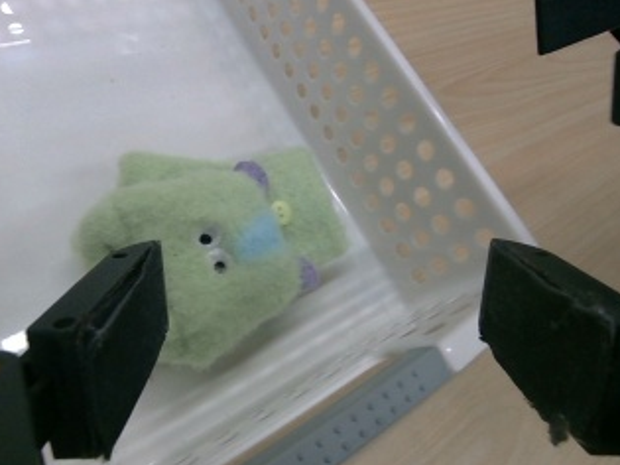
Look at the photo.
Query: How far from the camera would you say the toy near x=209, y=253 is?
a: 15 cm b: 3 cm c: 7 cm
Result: a
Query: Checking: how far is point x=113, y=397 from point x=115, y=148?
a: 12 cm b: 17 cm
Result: b
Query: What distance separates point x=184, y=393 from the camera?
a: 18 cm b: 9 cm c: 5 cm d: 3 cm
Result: a
